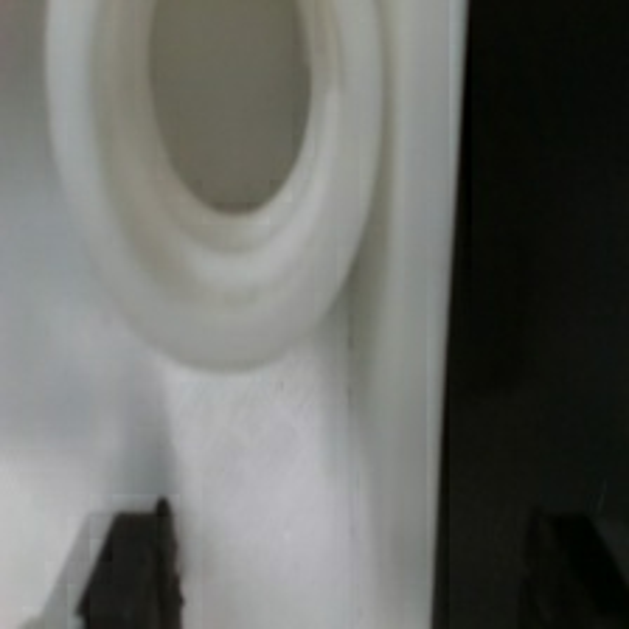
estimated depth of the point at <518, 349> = 9.8 cm
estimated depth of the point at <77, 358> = 8.1 cm
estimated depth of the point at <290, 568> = 10.0 cm
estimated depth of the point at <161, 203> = 7.1 cm
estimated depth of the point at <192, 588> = 9.6 cm
